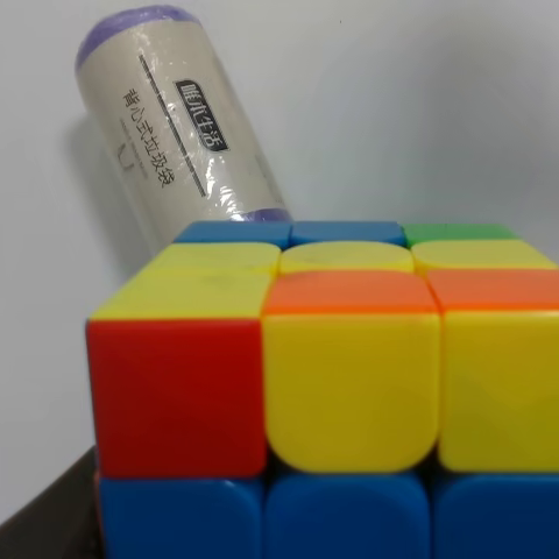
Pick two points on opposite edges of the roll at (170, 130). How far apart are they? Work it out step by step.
Actual size ≈ 5.6 cm
Edges: (111, 158), (236, 99)
Size in the image = √((236 - 111)² + (158 - 99)²) = 138 px
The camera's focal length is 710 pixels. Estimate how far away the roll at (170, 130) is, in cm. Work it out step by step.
Distance = focal length · actual size / size in the image = 710 · 5.6 / 138 = 28.8 cm
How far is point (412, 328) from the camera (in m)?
0.072
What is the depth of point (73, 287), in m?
0.340
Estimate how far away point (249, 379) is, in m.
0.072
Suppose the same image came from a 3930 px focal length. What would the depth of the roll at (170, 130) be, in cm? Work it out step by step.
Distance = focal length · actual size / size in the image = 3930 · 5.6 / 138 = 159.5 cm
